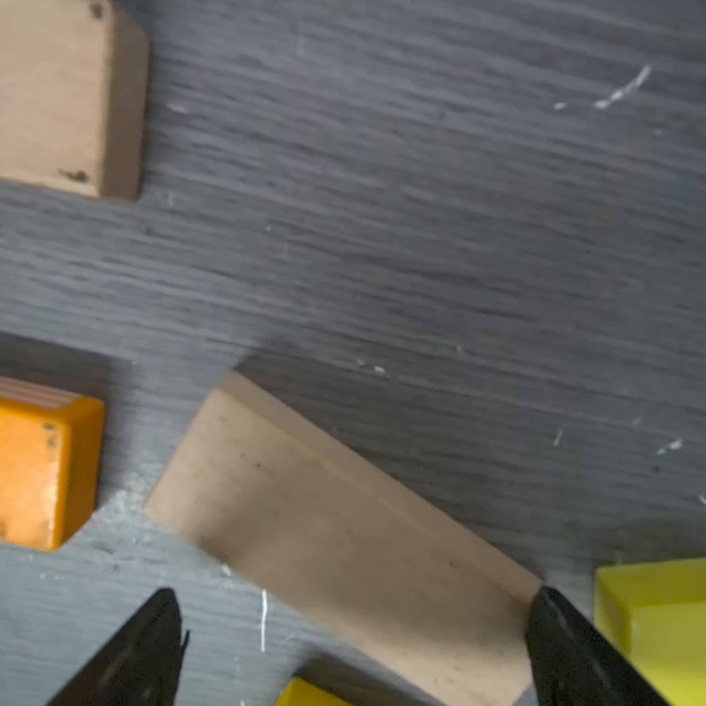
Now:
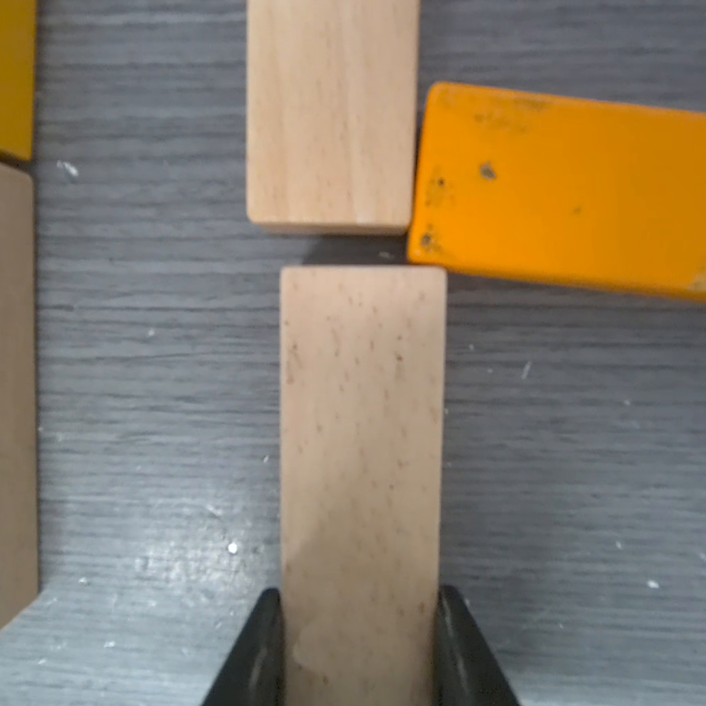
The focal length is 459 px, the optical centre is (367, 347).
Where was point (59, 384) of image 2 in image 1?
out of view
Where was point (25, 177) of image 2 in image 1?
out of view
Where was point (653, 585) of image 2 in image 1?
out of view
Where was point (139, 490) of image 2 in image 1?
out of view
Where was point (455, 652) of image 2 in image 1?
on the gripper
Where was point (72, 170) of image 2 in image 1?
out of view
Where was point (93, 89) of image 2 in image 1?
out of view
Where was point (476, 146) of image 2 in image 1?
out of view
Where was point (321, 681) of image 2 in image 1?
out of view
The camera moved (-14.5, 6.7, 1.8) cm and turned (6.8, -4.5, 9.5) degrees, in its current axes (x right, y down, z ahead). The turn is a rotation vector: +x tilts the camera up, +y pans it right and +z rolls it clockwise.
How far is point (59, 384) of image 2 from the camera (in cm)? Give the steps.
Match in image 1: out of view, so can't triangulate
Depth ≈ 10.1 cm
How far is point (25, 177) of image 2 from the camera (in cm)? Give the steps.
Match in image 1: out of view, so can't triangulate
Depth ≈ 9.4 cm
